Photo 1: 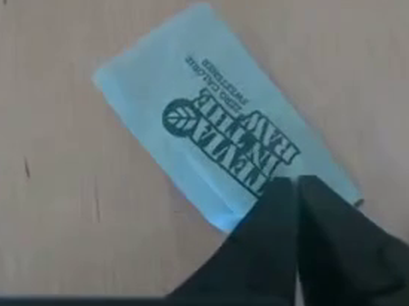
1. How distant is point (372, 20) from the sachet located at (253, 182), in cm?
4.0 centimeters
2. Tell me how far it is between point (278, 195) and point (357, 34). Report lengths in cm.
3.5 centimeters
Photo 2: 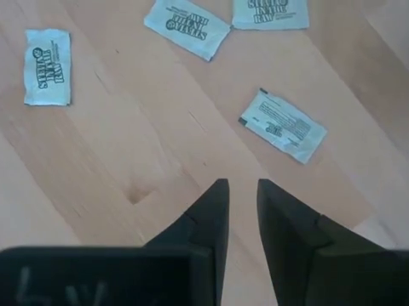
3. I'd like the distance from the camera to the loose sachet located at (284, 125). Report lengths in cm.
20.9 centimeters
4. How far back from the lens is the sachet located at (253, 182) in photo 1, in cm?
9.3 centimeters
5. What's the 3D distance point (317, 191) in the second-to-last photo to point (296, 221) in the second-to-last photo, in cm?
0.9 centimeters
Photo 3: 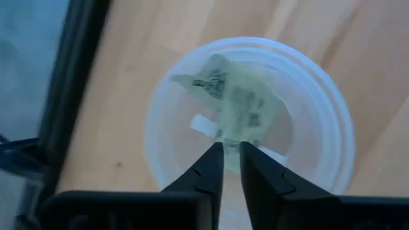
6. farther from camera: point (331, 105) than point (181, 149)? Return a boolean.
false
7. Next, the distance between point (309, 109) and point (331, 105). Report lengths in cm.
1.4 centimeters
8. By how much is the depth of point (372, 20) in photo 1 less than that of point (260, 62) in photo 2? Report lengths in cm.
12.3 centimeters
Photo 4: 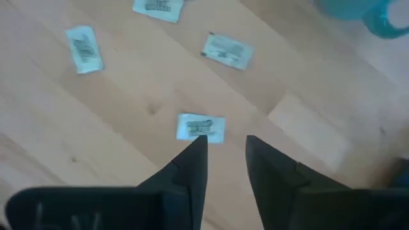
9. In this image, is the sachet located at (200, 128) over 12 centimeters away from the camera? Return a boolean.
true
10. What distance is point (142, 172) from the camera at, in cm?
26.6 centimeters
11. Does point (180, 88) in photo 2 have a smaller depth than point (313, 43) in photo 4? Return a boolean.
true
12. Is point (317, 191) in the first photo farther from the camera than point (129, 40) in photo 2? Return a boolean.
false
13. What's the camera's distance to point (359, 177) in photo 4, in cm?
26.8 centimeters
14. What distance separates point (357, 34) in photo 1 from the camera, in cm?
9.3 centimeters
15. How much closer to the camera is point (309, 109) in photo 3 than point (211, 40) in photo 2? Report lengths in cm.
7.2 centimeters
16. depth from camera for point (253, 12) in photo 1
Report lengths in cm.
9.6 centimeters
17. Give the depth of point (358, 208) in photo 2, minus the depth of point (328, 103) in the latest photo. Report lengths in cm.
-6.8 centimeters
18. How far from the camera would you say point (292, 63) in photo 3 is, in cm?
14.5 centimeters
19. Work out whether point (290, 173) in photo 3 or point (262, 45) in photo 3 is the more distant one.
point (262, 45) in photo 3
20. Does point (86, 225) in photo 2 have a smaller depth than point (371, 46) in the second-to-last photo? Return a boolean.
false
